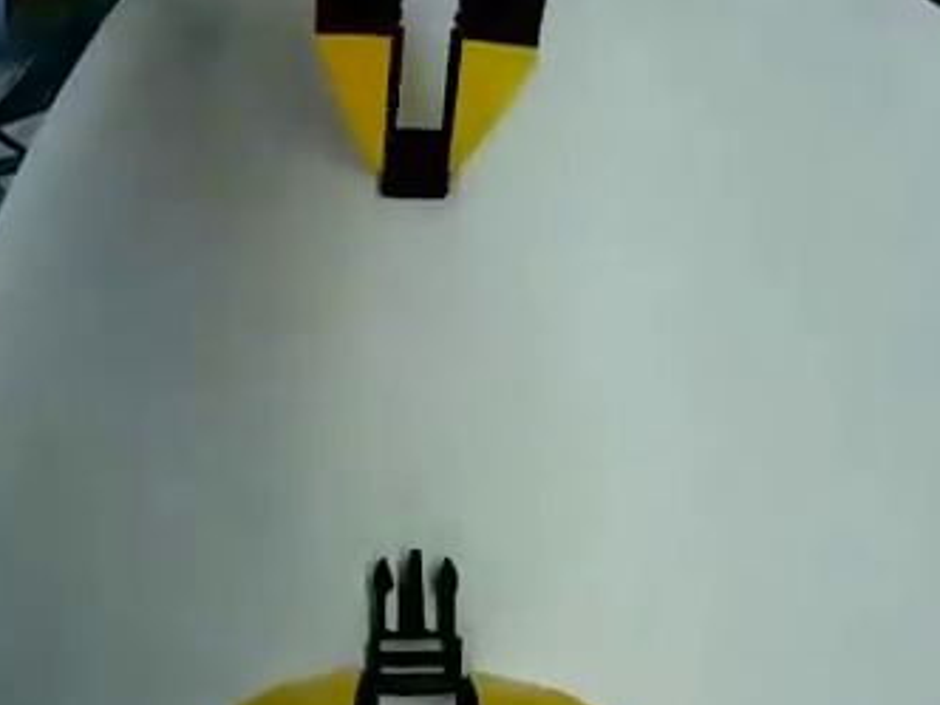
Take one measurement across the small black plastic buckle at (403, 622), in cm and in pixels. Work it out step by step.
Physical span ≈ 1.9 cm
Edge pixels: (369, 622), (454, 622)
Span in the image = 454 − 369 = 85 px
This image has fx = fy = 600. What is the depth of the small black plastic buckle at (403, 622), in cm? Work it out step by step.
Distance = focal length × physical span / span in the image = 600 × 1.9 / 85 = 13.4 cm
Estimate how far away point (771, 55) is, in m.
0.22
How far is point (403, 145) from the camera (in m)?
0.17
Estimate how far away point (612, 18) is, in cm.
22.0
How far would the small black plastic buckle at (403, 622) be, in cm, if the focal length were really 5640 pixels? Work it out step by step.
Distance = focal length × physical span / span in the image = 5640 × 1.9 / 85 = 126.1 cm
